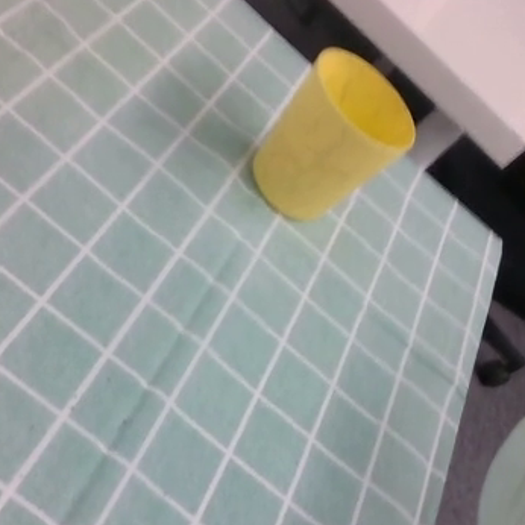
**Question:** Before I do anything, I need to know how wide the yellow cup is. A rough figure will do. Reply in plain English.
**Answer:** The estimated width of the yellow cup is 0.07 meters.

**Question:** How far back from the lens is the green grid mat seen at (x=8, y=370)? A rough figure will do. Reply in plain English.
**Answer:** From the viewpoint of this photo, the green grid mat is 0.41 meters away.

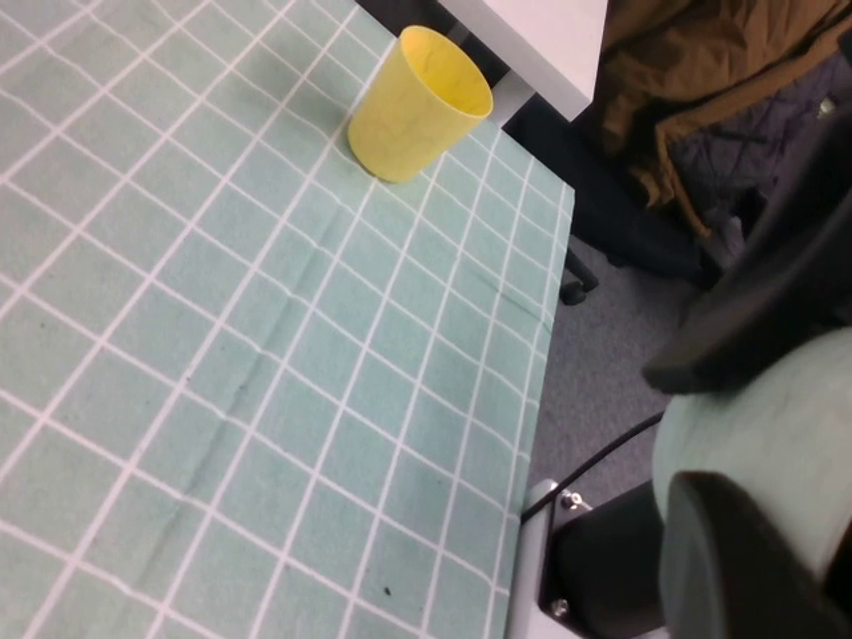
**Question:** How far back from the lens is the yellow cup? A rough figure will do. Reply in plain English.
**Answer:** From the viewpoint of this photo, the yellow cup is 0.51 meters away.

